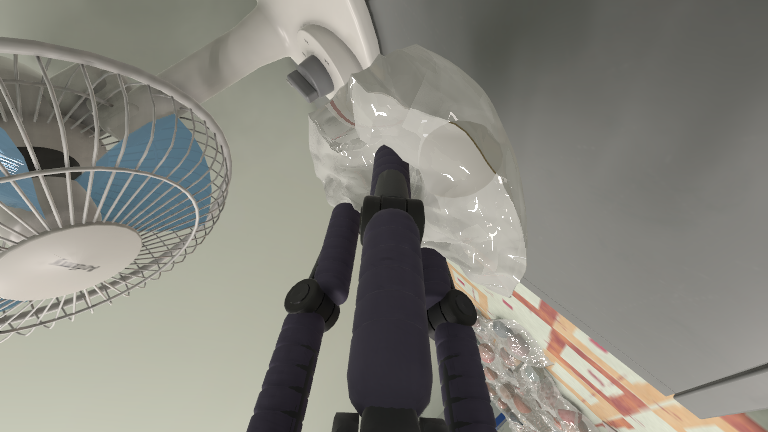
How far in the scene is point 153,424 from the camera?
699 mm

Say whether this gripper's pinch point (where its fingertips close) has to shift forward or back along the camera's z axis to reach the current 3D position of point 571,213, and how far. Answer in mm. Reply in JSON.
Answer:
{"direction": "forward", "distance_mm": 52}

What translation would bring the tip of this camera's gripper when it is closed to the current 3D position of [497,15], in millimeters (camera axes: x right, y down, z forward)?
(50, -89, 7)

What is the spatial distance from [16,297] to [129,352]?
46.4 cm

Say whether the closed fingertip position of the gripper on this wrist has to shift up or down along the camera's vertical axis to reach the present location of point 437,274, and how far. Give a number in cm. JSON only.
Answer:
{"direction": "down", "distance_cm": 2.2}

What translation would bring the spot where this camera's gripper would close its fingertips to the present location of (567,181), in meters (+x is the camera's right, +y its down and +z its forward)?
(0.099, -0.018, 0.038)

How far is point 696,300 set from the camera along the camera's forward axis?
15.2 centimetres

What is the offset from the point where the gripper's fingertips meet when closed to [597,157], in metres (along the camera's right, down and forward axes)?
(0.098, -0.027, 0.013)

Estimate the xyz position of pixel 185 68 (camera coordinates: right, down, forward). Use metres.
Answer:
(-0.157, -0.117, 0.245)

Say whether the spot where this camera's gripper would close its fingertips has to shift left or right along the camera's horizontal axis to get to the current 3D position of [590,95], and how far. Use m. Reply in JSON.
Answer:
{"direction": "right", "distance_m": 0.084}

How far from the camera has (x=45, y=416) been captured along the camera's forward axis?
1.751ft

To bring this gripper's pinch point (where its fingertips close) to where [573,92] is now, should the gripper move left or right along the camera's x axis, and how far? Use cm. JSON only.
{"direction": "right", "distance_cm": 8.0}

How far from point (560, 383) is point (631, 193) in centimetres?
75.4

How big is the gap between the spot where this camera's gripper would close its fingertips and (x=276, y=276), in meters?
0.608

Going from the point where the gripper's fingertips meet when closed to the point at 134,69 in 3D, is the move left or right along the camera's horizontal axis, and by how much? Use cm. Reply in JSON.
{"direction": "left", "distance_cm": 15.4}

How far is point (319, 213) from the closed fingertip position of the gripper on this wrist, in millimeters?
537

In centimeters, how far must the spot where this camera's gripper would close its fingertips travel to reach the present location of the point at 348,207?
1.9

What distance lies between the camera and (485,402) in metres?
0.086

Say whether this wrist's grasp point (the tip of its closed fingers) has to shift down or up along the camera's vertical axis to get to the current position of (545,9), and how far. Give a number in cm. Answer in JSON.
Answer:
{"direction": "up", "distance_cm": 8.0}

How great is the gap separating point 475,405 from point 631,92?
0.122 metres
